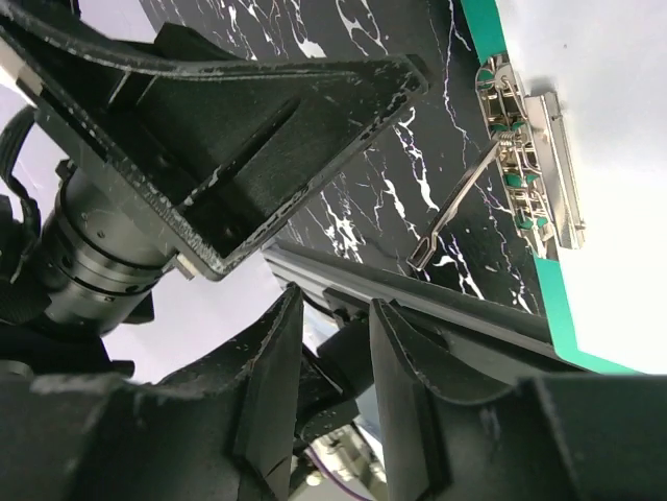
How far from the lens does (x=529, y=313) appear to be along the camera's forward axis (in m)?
0.239

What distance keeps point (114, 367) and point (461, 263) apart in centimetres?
20.6

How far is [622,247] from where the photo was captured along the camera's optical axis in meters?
0.161

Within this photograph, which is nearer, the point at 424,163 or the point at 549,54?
the point at 549,54

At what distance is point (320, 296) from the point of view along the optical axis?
1.776ft

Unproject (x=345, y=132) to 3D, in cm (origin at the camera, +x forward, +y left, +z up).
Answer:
(11.3, -0.2, 3.4)

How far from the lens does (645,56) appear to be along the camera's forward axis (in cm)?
12.0

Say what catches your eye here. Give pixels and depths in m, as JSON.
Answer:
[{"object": "clip", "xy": [526, 167], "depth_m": 0.169}]

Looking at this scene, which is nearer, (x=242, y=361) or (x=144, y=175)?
(x=242, y=361)

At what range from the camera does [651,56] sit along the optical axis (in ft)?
0.390

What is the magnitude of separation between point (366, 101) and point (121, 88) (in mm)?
74

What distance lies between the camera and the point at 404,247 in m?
0.302

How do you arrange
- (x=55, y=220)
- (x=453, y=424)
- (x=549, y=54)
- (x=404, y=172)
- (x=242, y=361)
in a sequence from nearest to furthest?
(x=453, y=424) → (x=242, y=361) → (x=549, y=54) → (x=55, y=220) → (x=404, y=172)

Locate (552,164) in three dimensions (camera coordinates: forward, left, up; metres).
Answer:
(0.162, -0.086, 0.036)

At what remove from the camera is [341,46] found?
234 mm

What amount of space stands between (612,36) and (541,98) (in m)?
0.028

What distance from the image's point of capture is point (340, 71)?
0.109m

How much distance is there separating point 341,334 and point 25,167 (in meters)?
0.443
